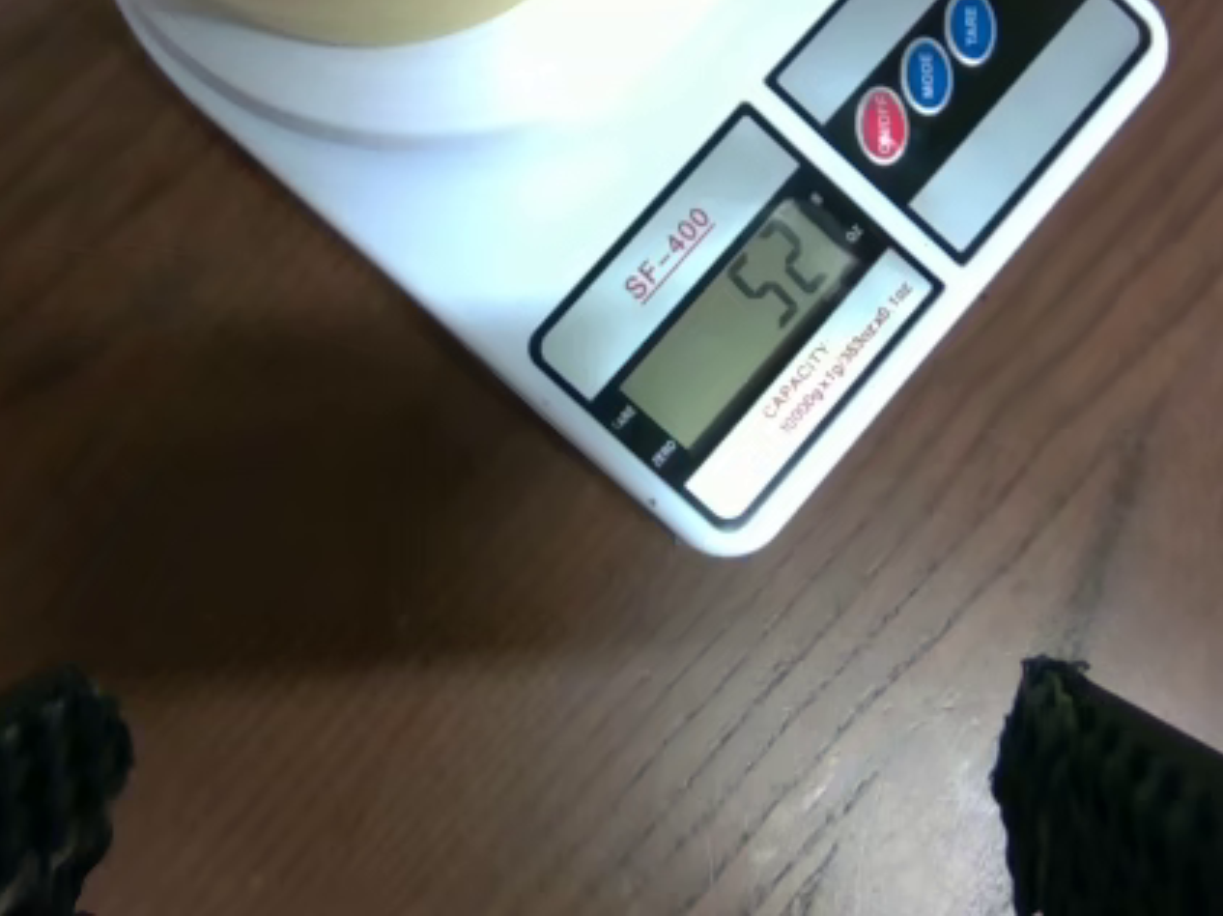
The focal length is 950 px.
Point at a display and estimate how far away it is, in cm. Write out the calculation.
Location: (783, 276)
Opposite edges: (652, 420), (825, 232)
Apparent size = √((825 - 652)² + (420 - 232)²) = 255 px
True size ≈ 5.2 cm
Depth = focal length × true size / apparent size = 950 × 5.2 / 255 = 19.4 cm
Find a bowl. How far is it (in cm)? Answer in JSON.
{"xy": [398, 1], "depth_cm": 14.9}
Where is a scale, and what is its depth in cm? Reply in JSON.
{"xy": [699, 178], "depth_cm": 18.7}
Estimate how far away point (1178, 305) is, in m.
0.203
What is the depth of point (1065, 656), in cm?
19.3
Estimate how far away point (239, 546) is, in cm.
19.7
